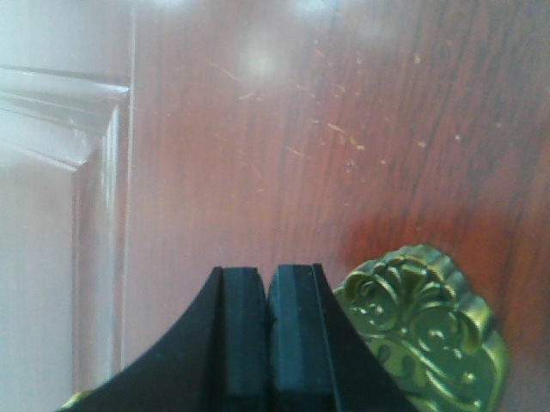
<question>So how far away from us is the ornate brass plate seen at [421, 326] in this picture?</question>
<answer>11.7 cm</answer>
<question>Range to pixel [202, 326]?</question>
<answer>8.3 cm</answer>
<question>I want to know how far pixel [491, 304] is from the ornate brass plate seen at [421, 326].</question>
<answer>1.9 cm</answer>
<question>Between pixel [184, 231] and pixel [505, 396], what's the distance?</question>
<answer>14.2 cm</answer>
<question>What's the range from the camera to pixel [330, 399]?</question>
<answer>7.0 cm</answer>
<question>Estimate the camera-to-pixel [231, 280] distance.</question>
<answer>10.3 cm</answer>
